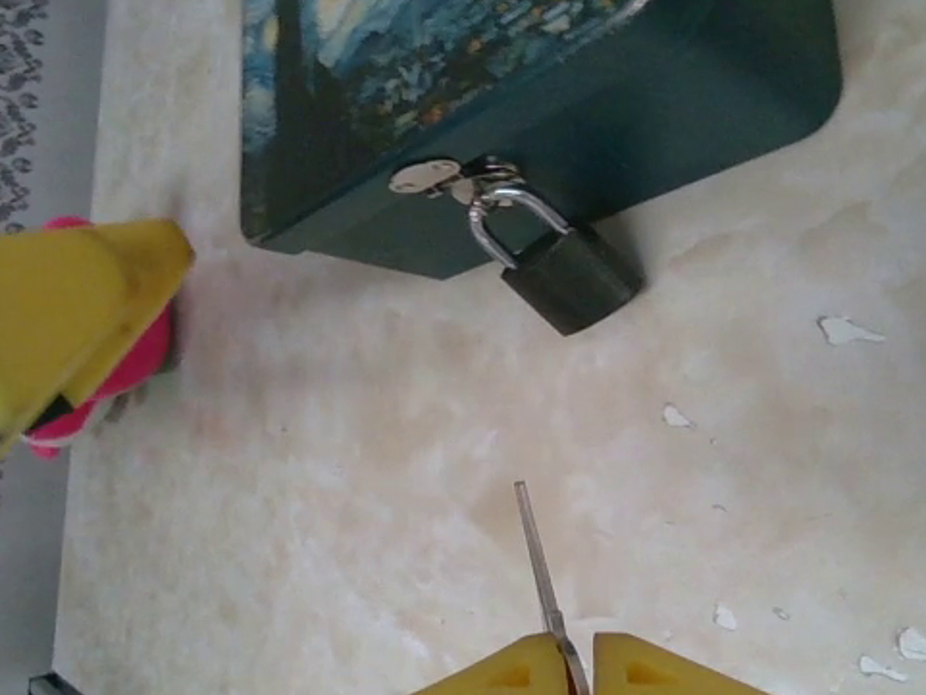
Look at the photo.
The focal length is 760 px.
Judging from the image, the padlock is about 4.9 cm long.
